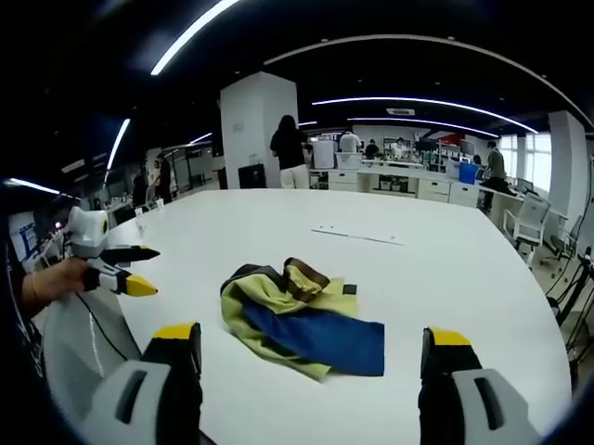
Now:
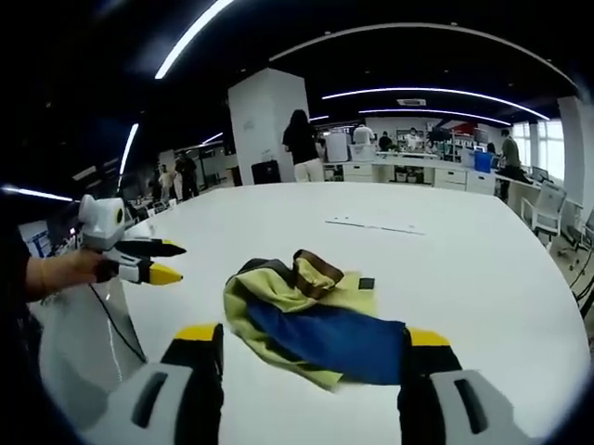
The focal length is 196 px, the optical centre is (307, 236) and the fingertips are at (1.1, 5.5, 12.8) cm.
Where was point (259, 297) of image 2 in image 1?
[254, 300]
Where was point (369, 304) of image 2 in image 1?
[352, 307]
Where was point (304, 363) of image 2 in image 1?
[296, 358]
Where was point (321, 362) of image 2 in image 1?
[311, 356]
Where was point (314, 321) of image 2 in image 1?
[302, 321]
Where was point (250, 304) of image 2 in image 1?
[245, 306]
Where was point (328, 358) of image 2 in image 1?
[317, 353]
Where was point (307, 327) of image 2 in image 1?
[297, 327]
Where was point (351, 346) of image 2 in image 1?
[336, 343]
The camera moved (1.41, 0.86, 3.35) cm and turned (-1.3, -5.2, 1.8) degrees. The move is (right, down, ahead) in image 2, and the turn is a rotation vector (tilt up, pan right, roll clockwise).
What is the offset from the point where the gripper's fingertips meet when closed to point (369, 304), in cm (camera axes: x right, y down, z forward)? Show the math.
Same point in image 1: (352, 307)
Lens distortion: small
Corrected for the turn = (352, 307) rotated by (1.3, 5.2, -1.8) degrees = (373, 302)
Shift in x = 373 - 369 = 4 px, too small to triangulate
Depth by eye ≈ 26.4 cm
Right of the camera ≈ 9.1 cm
Down from the camera ≈ 9.9 cm
From the fingertips = (right, down, depth) - fingertips = (9.1, 9.9, 26.4) - (1.1, 5.5, 12.8) = (8.0, 4.4, 13.6) cm
If I closed now, would that point be between the fingertips? no
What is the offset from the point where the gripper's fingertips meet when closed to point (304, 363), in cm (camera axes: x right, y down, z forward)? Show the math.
Same point in image 1: (296, 358)
Lens distortion: too large to triangulate
Depth by eye ≈ 19.2 cm
Right of the camera ≈ -0.3 cm
Down from the camera ≈ 14.7 cm
From the fingertips = (right, down, depth) - fingertips = (-0.3, 14.7, 19.2) - (1.1, 5.5, 12.8) = (-1.4, 9.2, 6.4) cm
If I closed now, would that point be between the fingertips? no
